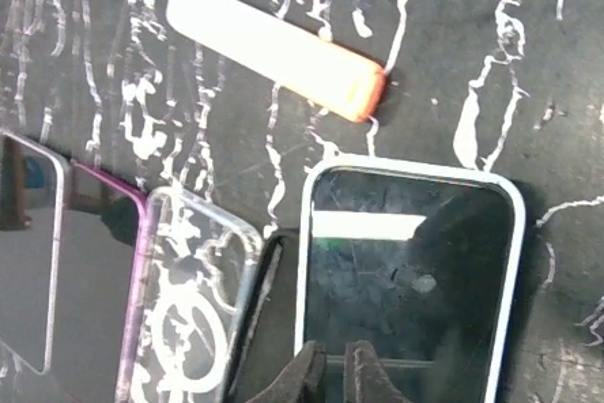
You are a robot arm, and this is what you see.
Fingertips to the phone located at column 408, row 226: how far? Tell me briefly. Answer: Distance is 8.6 cm.
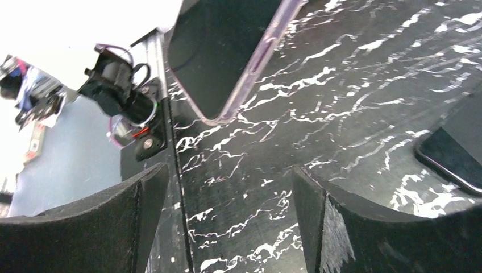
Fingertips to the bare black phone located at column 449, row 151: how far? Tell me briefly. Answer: Distance is 23.5 cm.
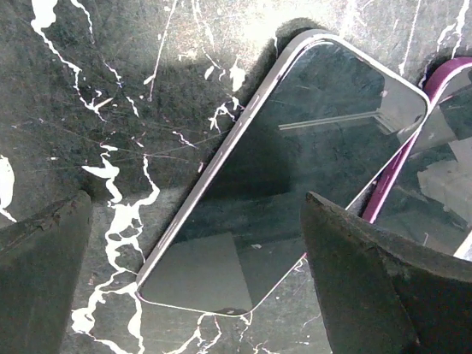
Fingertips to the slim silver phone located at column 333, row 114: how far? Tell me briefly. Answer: Distance is 6.3 cm.
